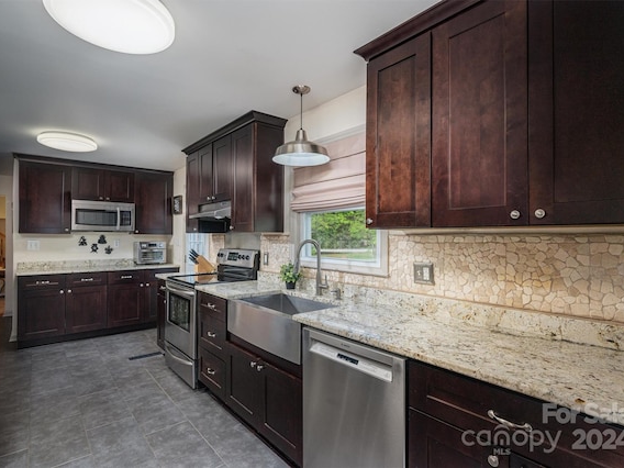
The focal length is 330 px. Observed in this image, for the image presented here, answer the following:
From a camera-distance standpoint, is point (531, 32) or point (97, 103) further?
point (97, 103)

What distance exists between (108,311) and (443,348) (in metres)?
4.58

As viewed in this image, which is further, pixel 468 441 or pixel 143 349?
pixel 143 349

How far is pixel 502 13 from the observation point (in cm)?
132

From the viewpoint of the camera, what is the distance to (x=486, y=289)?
1653mm

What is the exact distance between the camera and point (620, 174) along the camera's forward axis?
3.48ft

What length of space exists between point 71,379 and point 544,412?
3705mm

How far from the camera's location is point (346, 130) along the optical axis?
2425 mm

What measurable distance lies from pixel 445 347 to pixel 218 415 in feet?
6.35

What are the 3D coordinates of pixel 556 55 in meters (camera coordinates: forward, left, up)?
(1.18, -0.86, 0.63)

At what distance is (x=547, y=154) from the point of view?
3.93 ft

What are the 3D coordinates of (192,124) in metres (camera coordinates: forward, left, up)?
(3.10, 1.13, 1.03)

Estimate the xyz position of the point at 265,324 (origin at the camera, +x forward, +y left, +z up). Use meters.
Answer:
(2.02, 0.29, -0.56)

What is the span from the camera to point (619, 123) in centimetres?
106

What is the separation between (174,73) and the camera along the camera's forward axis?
211 cm

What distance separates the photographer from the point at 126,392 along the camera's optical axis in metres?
2.81

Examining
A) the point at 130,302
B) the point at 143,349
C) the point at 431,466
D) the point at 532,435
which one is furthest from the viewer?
the point at 130,302

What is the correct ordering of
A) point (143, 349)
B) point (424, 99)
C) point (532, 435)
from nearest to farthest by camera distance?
point (532, 435), point (424, 99), point (143, 349)

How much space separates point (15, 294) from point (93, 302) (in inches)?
32.1

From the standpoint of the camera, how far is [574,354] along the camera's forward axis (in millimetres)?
1234

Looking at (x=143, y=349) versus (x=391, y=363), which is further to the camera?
(x=143, y=349)

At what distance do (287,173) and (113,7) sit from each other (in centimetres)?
179

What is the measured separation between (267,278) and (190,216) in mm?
1343
